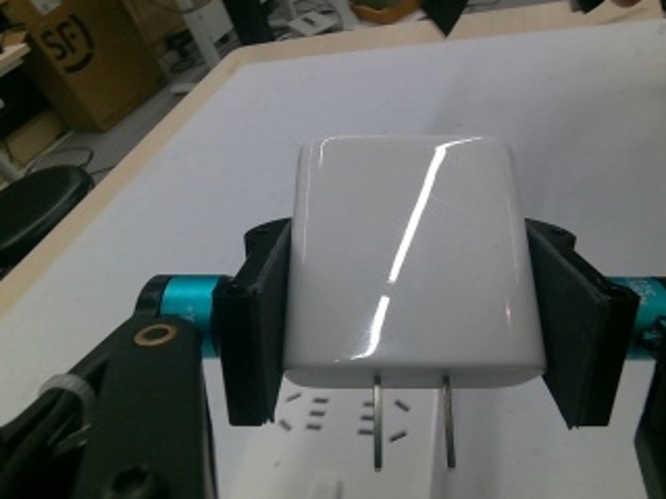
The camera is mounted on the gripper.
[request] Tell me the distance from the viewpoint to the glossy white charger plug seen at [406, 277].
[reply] Approximately 92 millimetres
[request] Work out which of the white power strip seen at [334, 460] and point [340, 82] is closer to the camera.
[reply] The white power strip seen at [334, 460]
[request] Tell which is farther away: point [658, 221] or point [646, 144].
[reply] Point [646, 144]
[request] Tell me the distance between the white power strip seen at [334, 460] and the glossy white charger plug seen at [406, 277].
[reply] Approximately 135 millimetres
